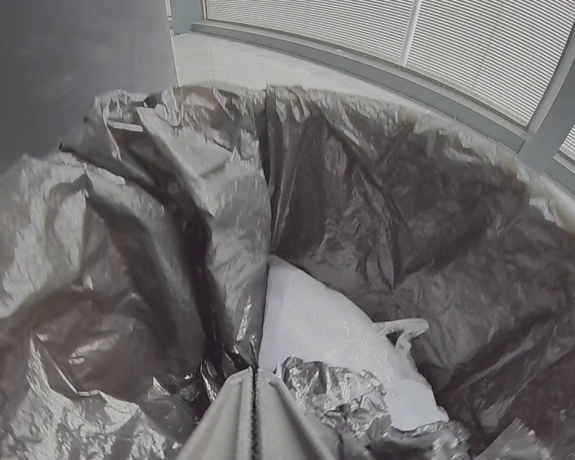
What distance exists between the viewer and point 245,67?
81.6 centimetres

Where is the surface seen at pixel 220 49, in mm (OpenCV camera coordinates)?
(-251, -721, 959)

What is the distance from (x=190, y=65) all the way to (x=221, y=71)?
15.1 cm

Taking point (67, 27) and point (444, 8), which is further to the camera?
point (444, 8)

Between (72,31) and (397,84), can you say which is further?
(397,84)

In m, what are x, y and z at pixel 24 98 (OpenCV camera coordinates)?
(-0.245, -0.128, 0.174)

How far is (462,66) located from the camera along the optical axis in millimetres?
659

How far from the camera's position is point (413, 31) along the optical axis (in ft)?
2.254

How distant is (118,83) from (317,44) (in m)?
0.871

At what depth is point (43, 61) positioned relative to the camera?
165 millimetres

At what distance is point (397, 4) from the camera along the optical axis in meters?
0.659

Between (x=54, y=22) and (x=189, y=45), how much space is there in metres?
1.085

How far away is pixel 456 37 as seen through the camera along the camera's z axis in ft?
2.034

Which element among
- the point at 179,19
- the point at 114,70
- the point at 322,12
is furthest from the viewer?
the point at 179,19

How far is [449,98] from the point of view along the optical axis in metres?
0.675

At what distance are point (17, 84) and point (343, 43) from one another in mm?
978

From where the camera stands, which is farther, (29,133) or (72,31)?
(29,133)

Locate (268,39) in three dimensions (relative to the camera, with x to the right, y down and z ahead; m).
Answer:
(-0.055, -0.740, 0.946)

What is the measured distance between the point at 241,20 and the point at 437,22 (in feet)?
2.764

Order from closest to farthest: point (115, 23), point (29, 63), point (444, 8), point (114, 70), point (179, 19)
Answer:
point (29, 63) < point (115, 23) < point (114, 70) < point (444, 8) < point (179, 19)

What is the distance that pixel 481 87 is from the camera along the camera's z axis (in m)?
0.659

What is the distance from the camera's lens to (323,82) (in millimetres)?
764

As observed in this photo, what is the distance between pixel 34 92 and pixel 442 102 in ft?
2.881
